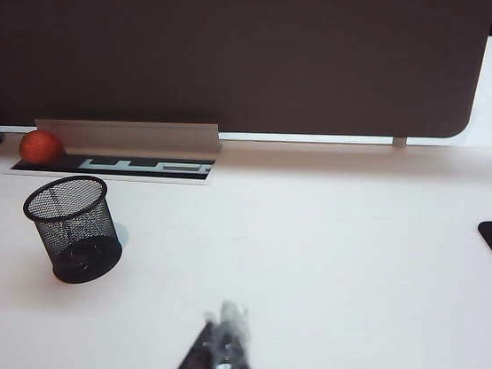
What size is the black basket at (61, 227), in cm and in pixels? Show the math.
Real size ≈ 13.0 cm
Edge pixels: (56, 180), (102, 274)
Size in the image = sqrt((102 - 56)^2 + (274 - 180)^2) = 105 px
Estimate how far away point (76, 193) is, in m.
0.51
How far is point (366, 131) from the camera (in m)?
0.70
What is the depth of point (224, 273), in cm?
48.5
